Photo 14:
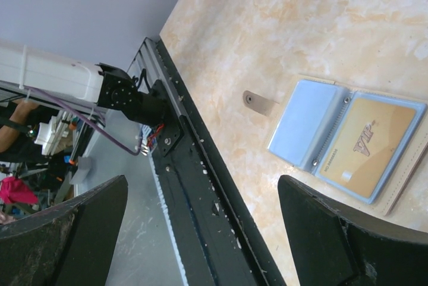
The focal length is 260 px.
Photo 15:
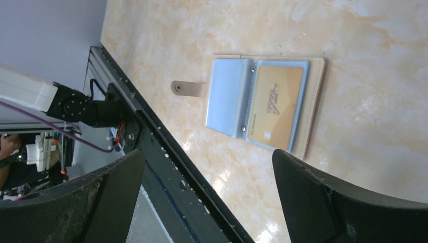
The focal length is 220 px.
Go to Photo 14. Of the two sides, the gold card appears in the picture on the right.
